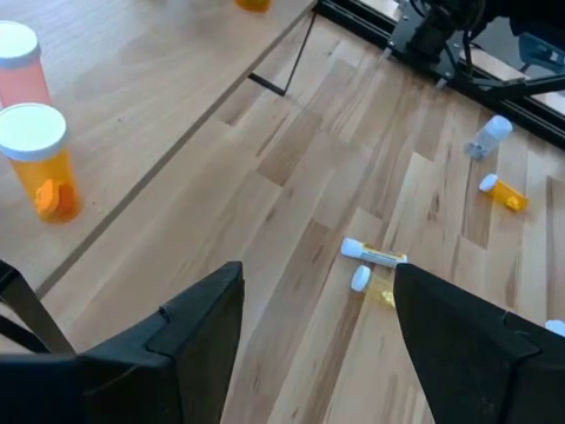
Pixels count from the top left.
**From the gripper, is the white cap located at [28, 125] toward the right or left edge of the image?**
left

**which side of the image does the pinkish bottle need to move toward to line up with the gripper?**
right

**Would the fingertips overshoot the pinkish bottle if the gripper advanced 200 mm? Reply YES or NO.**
YES.

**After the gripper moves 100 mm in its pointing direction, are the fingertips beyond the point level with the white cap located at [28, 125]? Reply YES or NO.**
YES.

